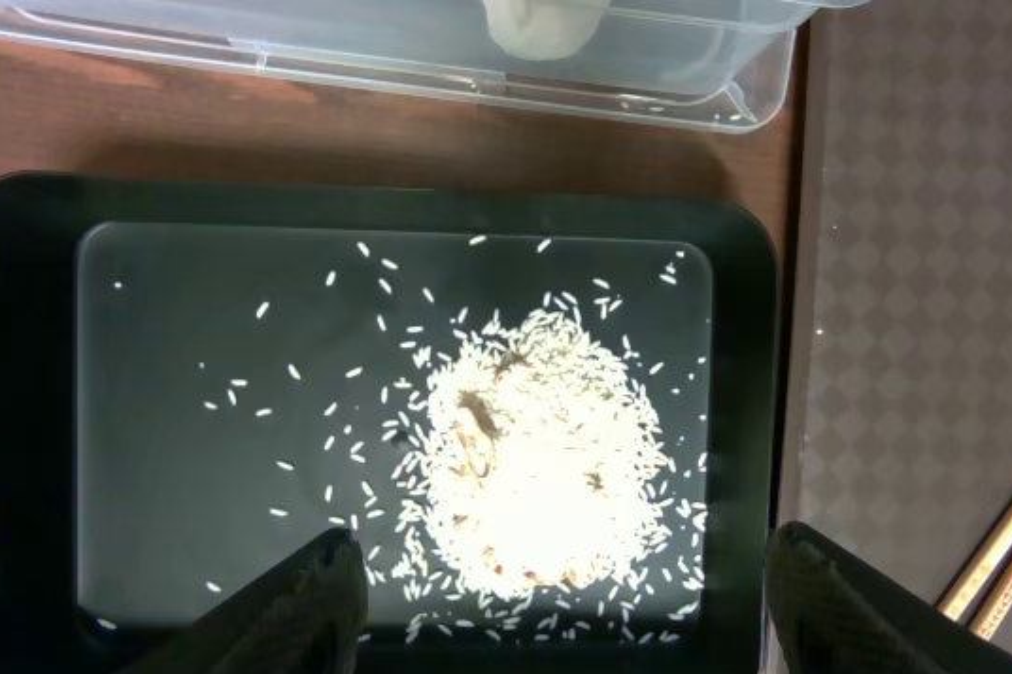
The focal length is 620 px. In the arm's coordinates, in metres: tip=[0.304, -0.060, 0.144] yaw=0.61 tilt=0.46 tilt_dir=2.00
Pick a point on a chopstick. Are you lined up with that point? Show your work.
Chopstick: at (984, 563)
Going straight down, the gripper lands at: (523, 423)
Error right in the picture ≈ 0.196 m
Error up in the picture ≈ -0.060 m
Picture right, in the arm's axes = (cos(yaw), sin(yaw)) = (cos(0.61), sin(0.61)) = (0.820, 0.573)
Picture up, in the arm's axes = (-sin(yaw), cos(yaw)) = (-0.573, 0.820)
Move = error right × picture right + error up × picture up = 0.196 × (0.820, 0.573) + (-0.060) × (-0.573, 0.820) = (0.195, 0.063) m
Target = tip + move = (0.304, -0.060) + (0.195, 0.063) = (0.499, 0.003) m
Distance to move = √(0.195² + 0.063²) = 0.205 m
Lined up (within 0.02 m)? 0.205 ≥ 0.02, so no
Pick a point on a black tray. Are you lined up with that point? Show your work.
Black tray: at (29, 548)
Going straight down, the gripper lands at: (523, 423)
Error right in the picture ≈ -0.177 m
Error up in the picture ≈ -0.044 m
Picture right, in the arm's axes = (cos(yaw), sin(yaw)) = (cos(0.61), sin(0.61)) = (0.820, 0.573)
Picture up, in the arm's axes = (-sin(yaw), cos(yaw)) = (-0.573, 0.820)
Move = error right × picture right + error up × picture up = -0.177 × (0.820, 0.573) + (-0.044) × (-0.573, 0.820) = (-0.120, -0.138) m
Target = tip + move = (0.304, -0.060) + (-0.120, -0.138) = (0.184, -0.198) m
Distance to move = √((-0.120)² + (-0.138)²) = 0.183 m
Lined up (within 0.02 m)? 0.183 ≥ 0.02, so no
